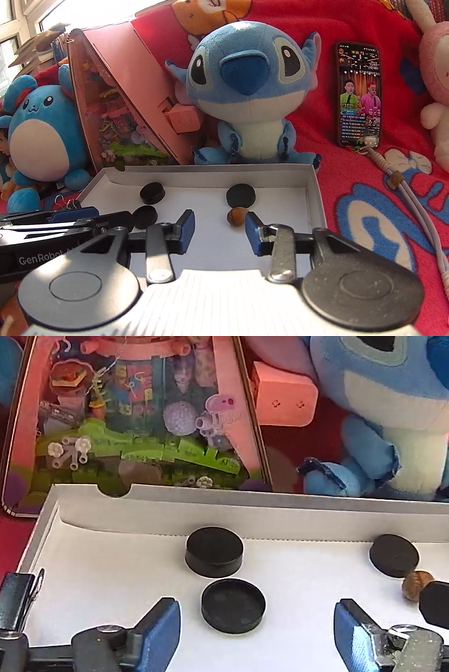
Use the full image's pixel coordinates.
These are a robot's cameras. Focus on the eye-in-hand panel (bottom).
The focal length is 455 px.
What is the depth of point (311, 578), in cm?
26.2
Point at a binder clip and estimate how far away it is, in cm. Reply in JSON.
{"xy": [17, 601], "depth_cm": 17.4}
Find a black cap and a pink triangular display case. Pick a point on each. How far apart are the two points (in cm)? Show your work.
Black cap: pixel (234, 605), depth ≈ 23.1 cm
Pink triangular display case: pixel (136, 359), depth ≈ 24.1 cm
Gap across the image ≈ 14.6 cm
Depth gap = 24.1 − 23.1 = 1.0 cm
Total distance = √(gap across the image² + depth gap²) = √(14.6² + 1.0²) = 14.6 cm
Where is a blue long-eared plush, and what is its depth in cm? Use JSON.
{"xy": [403, 359], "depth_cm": 24.5}
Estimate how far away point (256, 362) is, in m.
0.299
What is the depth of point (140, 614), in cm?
22.1
